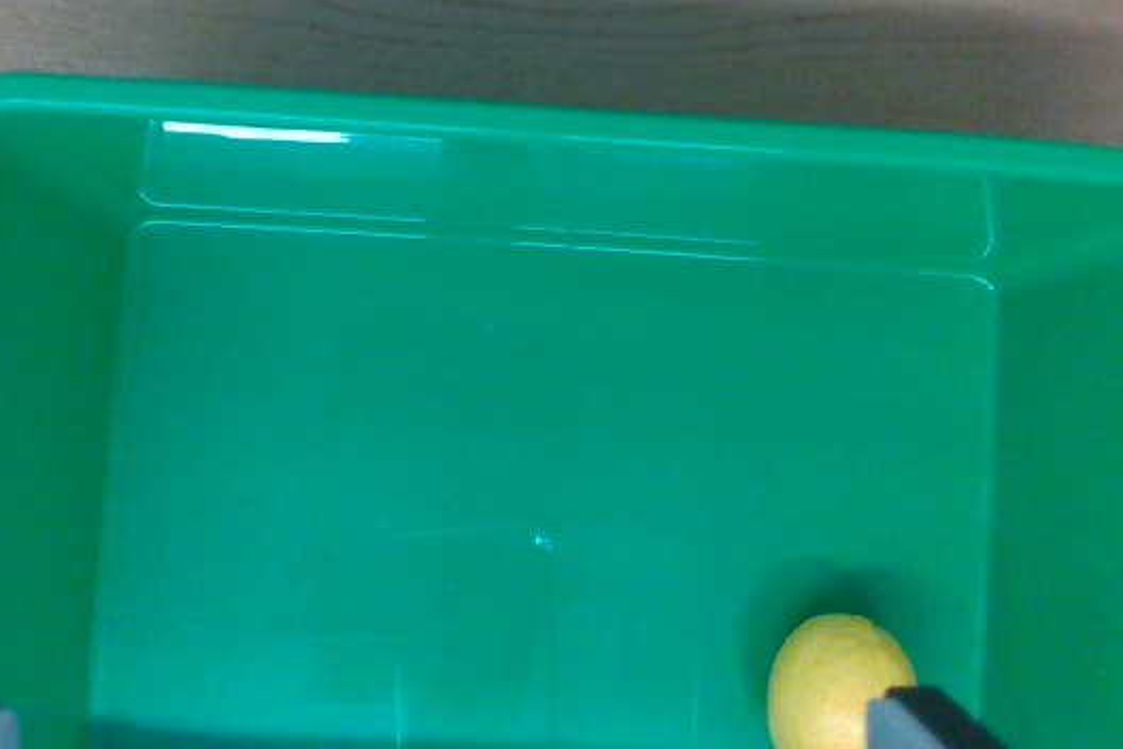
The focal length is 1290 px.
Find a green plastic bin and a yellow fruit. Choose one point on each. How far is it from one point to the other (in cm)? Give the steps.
Green plastic bin: pixel (341, 420), depth ~ 50.9 cm
Yellow fruit: pixel (836, 662), depth ~ 46.7 cm
Gap in the image plane ~ 19.8 cm
Depth gap = 50.9 - 46.7 = 4.2 cm
Distance = sqrt(gap in the image plane**2 + depth gap**2) = sqrt(19.8**2 + 4.2**2) = 20.2 cm
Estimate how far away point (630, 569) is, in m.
0.509
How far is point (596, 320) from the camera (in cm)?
51.3
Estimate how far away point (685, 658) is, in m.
0.509
